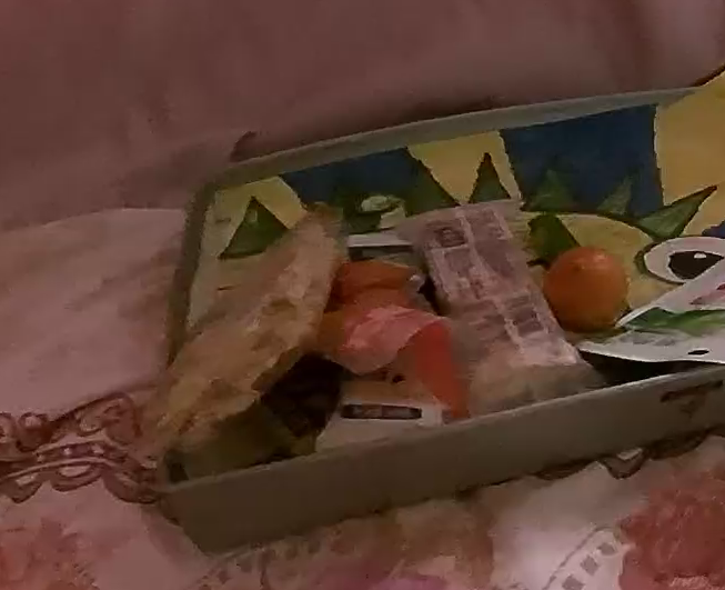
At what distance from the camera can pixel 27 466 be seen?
12.57 inches

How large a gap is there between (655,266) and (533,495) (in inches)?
6.01

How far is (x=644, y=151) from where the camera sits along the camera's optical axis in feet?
1.530

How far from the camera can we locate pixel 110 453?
318 millimetres

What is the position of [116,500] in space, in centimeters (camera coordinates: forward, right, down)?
(30.1, -9.7, 7.4)

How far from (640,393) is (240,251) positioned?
0.257 metres

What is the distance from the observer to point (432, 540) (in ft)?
0.873

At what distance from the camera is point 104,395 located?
13.52 inches

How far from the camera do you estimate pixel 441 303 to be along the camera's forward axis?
1.083 feet

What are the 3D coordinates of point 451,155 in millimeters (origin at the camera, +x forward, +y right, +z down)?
(479, 50, -82)

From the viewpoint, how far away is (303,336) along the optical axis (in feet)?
0.844

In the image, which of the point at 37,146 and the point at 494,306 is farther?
the point at 37,146

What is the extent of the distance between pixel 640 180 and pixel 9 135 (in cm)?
46.9

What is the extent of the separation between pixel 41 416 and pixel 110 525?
0.221 ft

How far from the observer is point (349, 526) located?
0.280 m

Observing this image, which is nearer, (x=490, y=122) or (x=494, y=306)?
(x=494, y=306)

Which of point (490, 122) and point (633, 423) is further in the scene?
point (490, 122)
